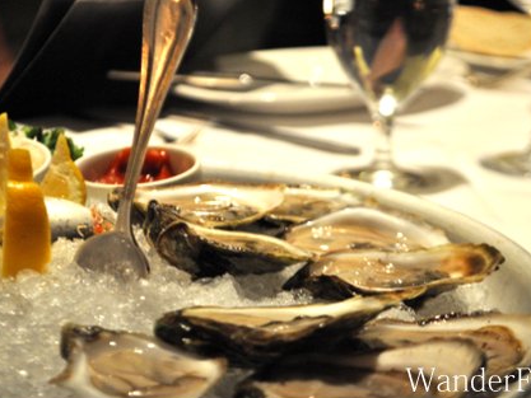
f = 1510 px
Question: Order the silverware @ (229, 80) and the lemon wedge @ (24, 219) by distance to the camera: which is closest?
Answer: lemon wedge

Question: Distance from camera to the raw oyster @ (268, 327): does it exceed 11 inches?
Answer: Yes.

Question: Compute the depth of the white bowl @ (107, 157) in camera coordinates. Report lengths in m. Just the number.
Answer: 0.911

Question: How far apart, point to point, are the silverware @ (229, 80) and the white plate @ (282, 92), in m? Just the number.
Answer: 0.050

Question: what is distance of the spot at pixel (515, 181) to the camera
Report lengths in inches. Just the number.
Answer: 42.0

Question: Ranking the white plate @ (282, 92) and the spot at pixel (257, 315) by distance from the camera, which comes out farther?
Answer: white plate @ (282, 92)

